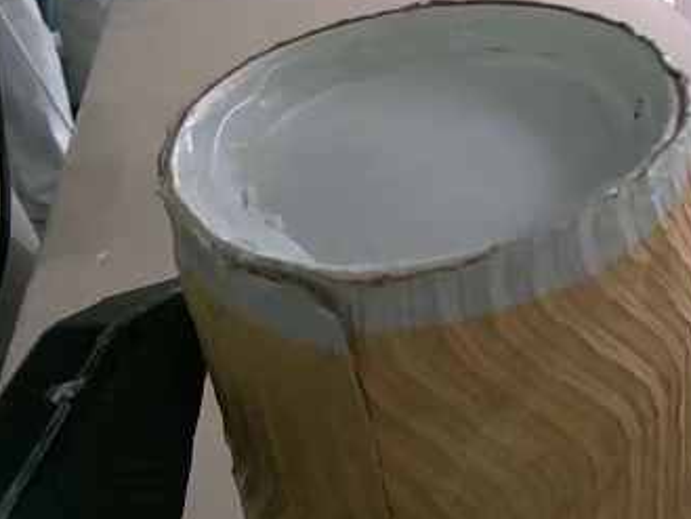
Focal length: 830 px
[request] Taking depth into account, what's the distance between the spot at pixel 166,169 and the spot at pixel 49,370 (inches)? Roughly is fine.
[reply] 1 inch.
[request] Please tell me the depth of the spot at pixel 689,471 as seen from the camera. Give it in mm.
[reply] 82 millimetres.
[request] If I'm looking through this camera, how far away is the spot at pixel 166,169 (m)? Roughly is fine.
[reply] 0.09 metres.
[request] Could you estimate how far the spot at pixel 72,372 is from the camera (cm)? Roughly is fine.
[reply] 7 centimetres.
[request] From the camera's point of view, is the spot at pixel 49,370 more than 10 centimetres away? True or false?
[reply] False.
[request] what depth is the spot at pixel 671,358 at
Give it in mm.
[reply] 73 millimetres.
